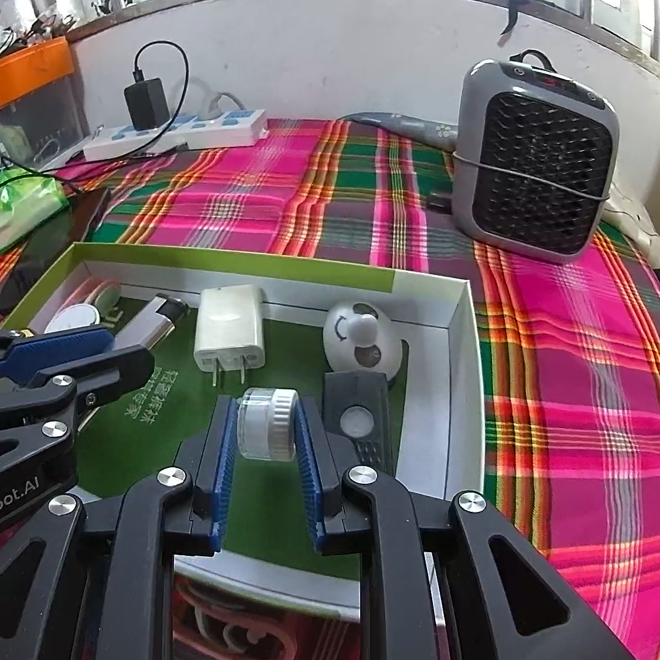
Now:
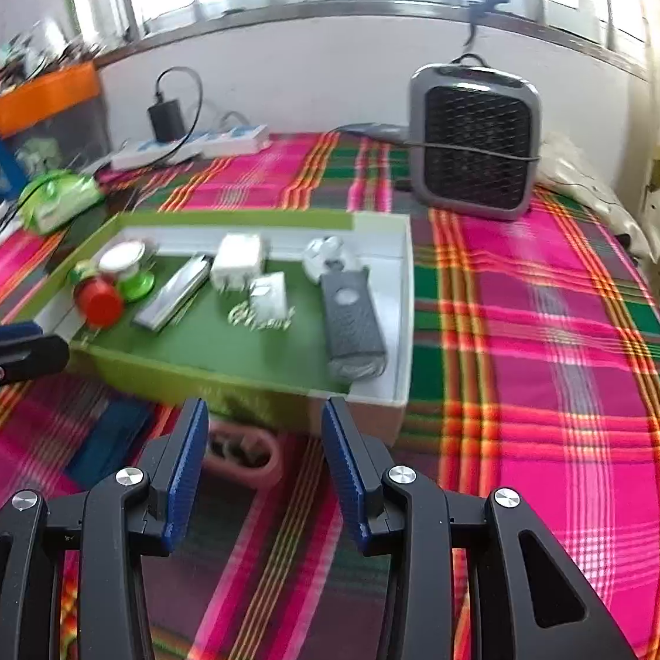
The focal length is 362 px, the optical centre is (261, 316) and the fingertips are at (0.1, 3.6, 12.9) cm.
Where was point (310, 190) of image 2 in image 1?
[323, 206]
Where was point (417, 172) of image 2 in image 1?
[465, 198]
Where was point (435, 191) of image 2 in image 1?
[485, 225]
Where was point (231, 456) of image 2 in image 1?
[235, 643]
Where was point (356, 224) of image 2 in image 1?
[395, 285]
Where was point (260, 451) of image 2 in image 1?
[272, 648]
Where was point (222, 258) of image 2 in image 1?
[209, 330]
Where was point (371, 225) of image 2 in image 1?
[415, 287]
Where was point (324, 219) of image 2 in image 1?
[353, 275]
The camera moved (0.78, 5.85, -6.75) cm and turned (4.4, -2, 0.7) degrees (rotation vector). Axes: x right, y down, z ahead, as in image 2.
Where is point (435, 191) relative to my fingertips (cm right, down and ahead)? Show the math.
Match in image 1: (485, 225)
Lens distortion: too large to triangulate
Estimated depth ≈ 26.9 cm
Right of the camera ≈ 14.8 cm
Down from the camera ≈ -10.6 cm
Offset = (right, down, depth) - fingertips = (14.8, -10.6, 26.9) - (0.1, 3.6, 12.9) = (14.7, -14.2, 14.0) cm
Between the fingers? no
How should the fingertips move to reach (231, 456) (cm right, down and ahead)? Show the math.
Match in image 1: (235, 643)
Lens distortion: too large to triangulate
Estimated depth ≈ 14.3 cm
Right of the camera ≈ -1.3 cm
Down from the camera ≈ 5.9 cm
Offset = (right, down, depth) - fingertips = (-1.3, 5.9, 14.3) - (0.1, 3.6, 12.9) = (-1.4, 2.3, 1.4) cm
Between the fingers? no
